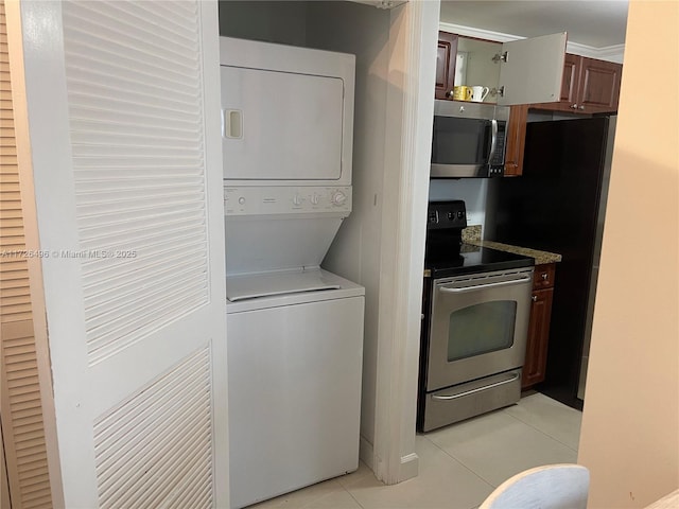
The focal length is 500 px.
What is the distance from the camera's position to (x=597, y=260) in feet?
8.81

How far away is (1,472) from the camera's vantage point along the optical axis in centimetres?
132

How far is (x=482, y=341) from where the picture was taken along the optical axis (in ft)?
8.76

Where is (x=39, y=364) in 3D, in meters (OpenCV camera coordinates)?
(-0.52, 0.19, 0.87)

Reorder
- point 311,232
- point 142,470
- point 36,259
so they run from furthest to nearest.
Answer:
point 311,232
point 142,470
point 36,259

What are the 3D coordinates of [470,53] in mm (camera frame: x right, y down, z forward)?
(735, -1128, 2787)

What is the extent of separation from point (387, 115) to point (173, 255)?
1.11 meters

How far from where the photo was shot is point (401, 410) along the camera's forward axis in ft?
7.06

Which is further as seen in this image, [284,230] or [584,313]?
[584,313]

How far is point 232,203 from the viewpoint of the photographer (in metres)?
1.87

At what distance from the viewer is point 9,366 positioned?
1303 mm

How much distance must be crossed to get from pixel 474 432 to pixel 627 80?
83.3 inches

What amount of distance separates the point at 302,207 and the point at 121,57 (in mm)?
1065

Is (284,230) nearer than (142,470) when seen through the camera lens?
No

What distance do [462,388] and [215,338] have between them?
5.27ft

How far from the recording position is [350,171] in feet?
6.93

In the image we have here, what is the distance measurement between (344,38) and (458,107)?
0.67 m

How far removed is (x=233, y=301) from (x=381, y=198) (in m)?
0.74

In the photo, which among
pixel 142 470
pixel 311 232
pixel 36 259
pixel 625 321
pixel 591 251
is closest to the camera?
pixel 36 259

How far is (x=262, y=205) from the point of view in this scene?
75.9 inches

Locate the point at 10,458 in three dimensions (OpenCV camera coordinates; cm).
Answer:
(-89, 55, 134)

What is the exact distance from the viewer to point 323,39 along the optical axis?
239cm

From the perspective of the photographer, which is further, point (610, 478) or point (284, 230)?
point (284, 230)
